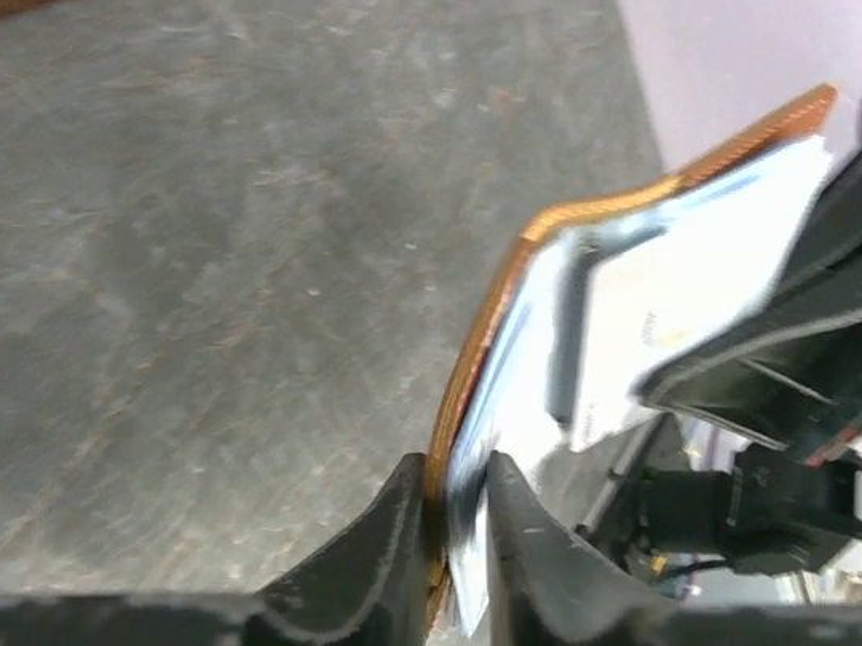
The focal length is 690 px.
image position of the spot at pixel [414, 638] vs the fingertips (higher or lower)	lower
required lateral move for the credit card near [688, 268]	right
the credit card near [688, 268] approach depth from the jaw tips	51 mm
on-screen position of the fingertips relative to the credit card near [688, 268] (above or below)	below
